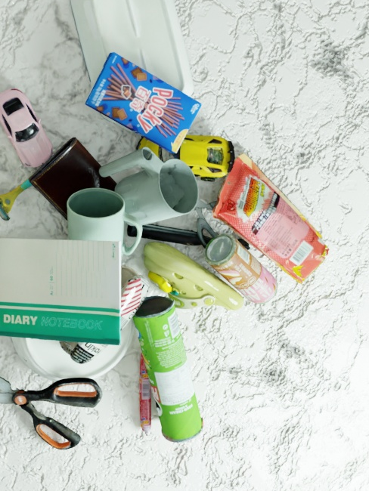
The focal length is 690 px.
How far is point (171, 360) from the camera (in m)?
1.065
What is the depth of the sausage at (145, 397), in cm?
114.3
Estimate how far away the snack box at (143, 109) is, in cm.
102.6
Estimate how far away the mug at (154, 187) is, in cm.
103.0
